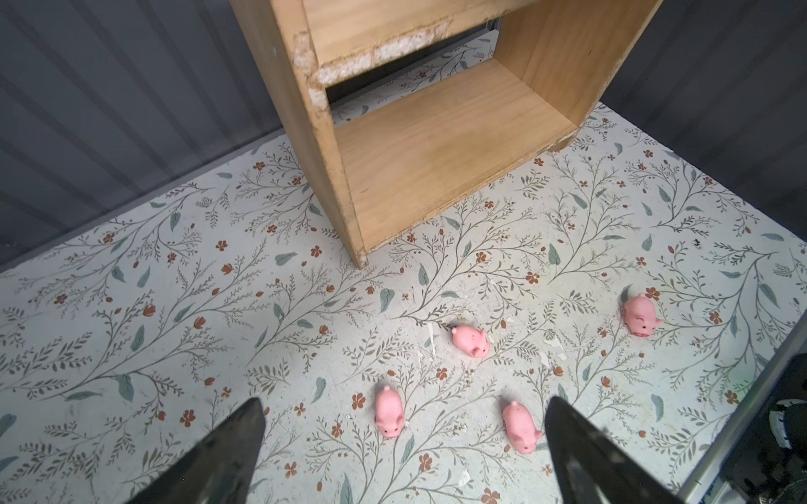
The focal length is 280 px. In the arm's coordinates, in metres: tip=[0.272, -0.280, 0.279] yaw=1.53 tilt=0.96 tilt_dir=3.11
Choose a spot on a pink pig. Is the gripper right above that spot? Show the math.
Pink pig: at (522, 433)
Where the gripper would land: (404, 415)
Offset right in the picture ≈ 0.126 m
Offset up in the picture ≈ -0.016 m
Picture right, in the arm's axes = (cos(yaw), sin(yaw)) = (cos(1.53), sin(1.53)) = (0.041, 0.999)
Picture up, in the arm's axes = (-sin(yaw), cos(yaw)) = (-0.999, 0.041)
Move = offset right × picture right + offset up × picture up = 0.126 × (0.041, 0.999) + (-0.016) × (-0.999, 0.041) = (0.021, 0.125) m
Target = tip + move = (0.272, -0.280) + (0.021, 0.125) = (0.293, -0.155) m
Distance to move = √(0.021² + 0.125²) = 0.127 m
Lined up (within 0.02 m)? 0.127 ≥ 0.02, so no
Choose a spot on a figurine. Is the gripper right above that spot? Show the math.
Figurine: at (640, 308)
Where the gripper would land: (404, 415)
Offset right in the picture ≈ 0.298 m
Offset up in the picture ≈ 0.109 m
Picture right, in the arm's axes = (cos(yaw), sin(yaw)) = (cos(1.53), sin(1.53)) = (0.041, 0.999)
Picture up, in the arm's axes = (-sin(yaw), cos(yaw)) = (-0.999, 0.041)
Move = offset right × picture right + offset up × picture up = 0.298 × (0.041, 0.999) + 0.109 × (-0.999, 0.041) = (-0.097, 0.302) m
Target = tip + move = (0.272, -0.280) + (-0.097, 0.302) = (0.175, 0.022) m
Distance to move = √((-0.097)² + 0.302²) = 0.317 m
Lined up (within 0.02 m)? 0.317 ≥ 0.02, so no
